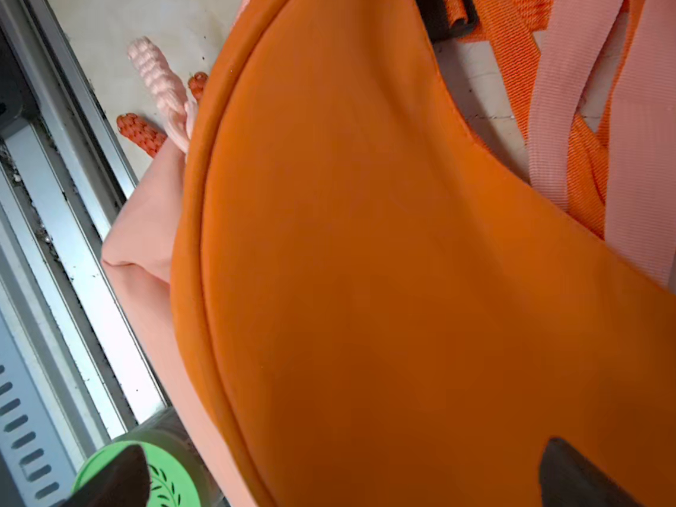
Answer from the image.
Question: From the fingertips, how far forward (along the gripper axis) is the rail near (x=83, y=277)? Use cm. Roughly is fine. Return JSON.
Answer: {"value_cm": 15}

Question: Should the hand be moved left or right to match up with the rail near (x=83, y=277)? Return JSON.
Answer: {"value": "left"}

